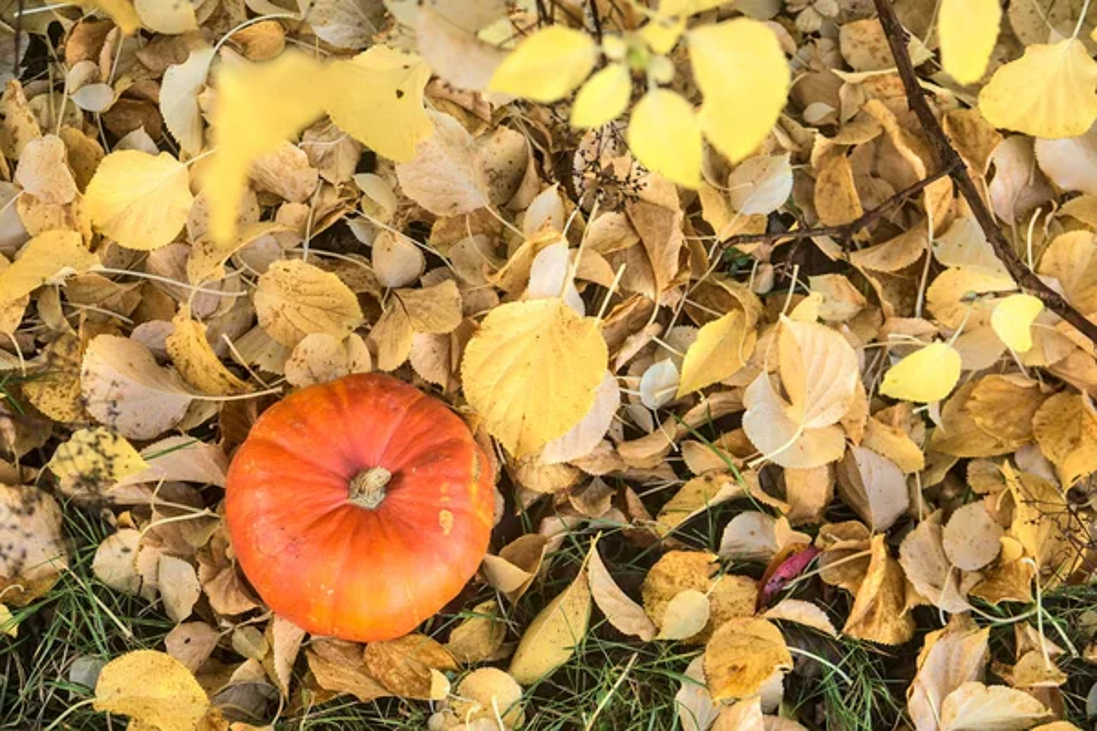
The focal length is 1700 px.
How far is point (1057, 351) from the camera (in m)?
0.950
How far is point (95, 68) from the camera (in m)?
0.960
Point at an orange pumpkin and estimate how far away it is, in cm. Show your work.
Position in the image: (359, 507)
Opposite edges: (233, 543), (489, 470)
Apparent size = √((489 − 233)² + (543 − 470)²) = 266 px
Real size ≈ 14.1 cm
Depth = focal length × real size ÷ apparent size = 1700 × 14.1 ÷ 266 = 90.1 cm
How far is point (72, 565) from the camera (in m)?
0.955
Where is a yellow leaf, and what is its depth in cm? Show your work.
Position in the image: (256, 125)
Opposite edges: (211, 231), (297, 52)
Apparent size = √((297 − 211)² + (231 − 52)²) = 199 px
Real size ≈ 7.0 cm
Depth = focal length × real size ÷ apparent size = 1700 × 7.0 ÷ 199 = 59.8 cm
